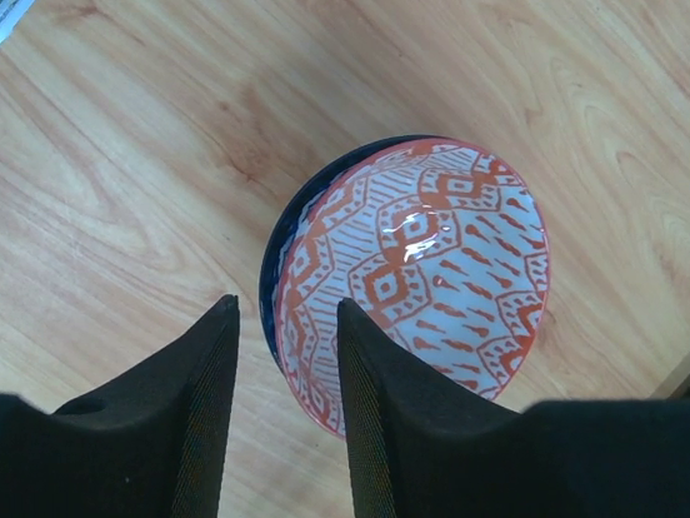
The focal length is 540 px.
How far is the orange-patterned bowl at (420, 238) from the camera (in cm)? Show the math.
True size ≈ 10.3 cm
Edge pixels: (273, 315), (547, 244)
Apparent size = √((547 − 273)² + (315 − 244)²) = 283 px
Distance = focal length × true size ÷ apparent size = 540 × 10.3 ÷ 283 = 19.7 cm
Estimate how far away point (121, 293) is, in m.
0.247
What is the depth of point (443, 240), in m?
0.199
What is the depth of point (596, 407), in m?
0.034
